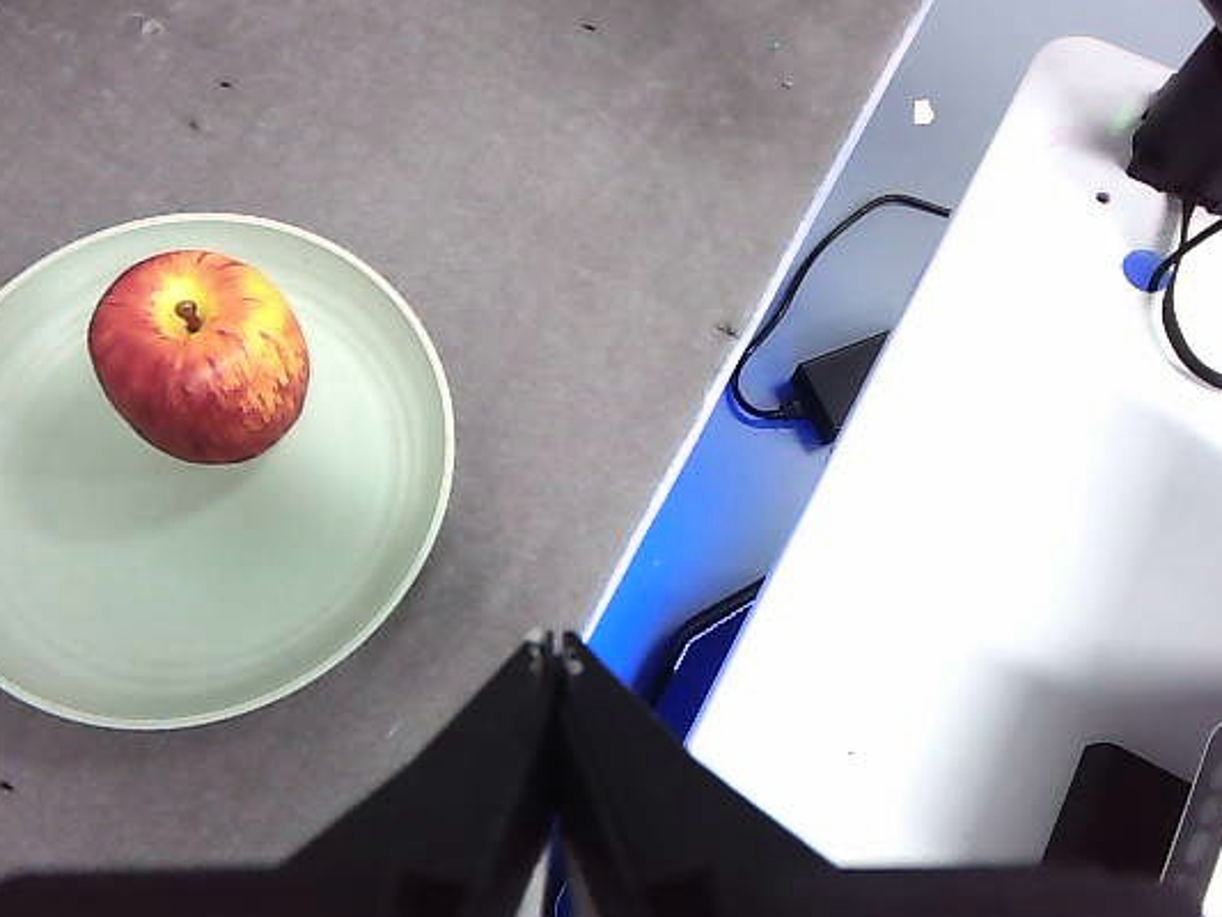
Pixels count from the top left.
Prompt: To pick up the apple seen at (x=198, y=347), how wide is it across (cm)?
Response: Approx. 7.6 centimeters.

Prompt: Q: distance between the apple seen at (x=198, y=347) and the green plate seen at (x=131, y=588) (cm)?
Response: Approx. 10.4 centimeters.

